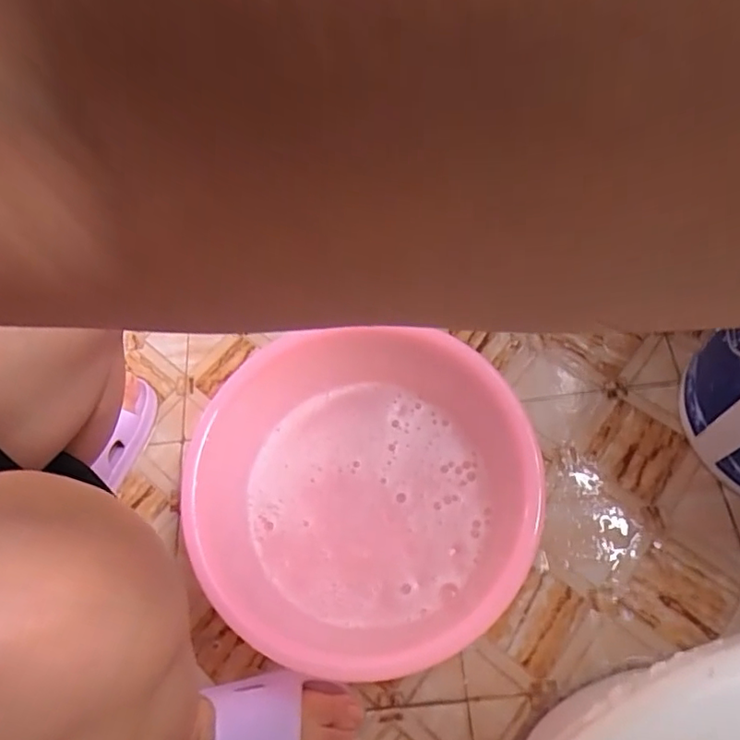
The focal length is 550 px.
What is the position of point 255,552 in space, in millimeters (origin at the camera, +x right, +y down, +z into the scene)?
(-122, 194, 587)

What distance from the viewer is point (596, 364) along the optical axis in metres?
0.663

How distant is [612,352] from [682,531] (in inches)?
8.34

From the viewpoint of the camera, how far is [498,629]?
55.7 centimetres

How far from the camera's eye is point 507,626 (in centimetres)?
56.0

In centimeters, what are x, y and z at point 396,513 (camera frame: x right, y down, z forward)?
(2.9, 15.6, 60.1)

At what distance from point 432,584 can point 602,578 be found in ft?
0.570

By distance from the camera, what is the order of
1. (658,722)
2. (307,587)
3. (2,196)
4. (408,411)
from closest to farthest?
(2,196)
(658,722)
(307,587)
(408,411)

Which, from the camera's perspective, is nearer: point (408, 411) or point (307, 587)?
point (307, 587)

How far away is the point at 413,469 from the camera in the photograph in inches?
24.04

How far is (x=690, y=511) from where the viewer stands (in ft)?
1.916

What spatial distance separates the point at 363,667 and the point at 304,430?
0.269 metres

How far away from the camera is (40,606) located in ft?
0.606

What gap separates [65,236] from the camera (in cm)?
8.6

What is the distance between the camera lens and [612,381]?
653 mm

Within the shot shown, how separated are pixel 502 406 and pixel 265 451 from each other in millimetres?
273

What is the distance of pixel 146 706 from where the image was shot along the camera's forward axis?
215 millimetres

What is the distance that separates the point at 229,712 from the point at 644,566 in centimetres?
42.9

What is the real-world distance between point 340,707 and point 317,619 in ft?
0.261

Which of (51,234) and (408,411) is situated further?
(408,411)

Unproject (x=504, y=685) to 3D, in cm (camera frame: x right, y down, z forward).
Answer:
(12.9, 30.3, 53.1)

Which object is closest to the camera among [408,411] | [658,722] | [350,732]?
[658,722]
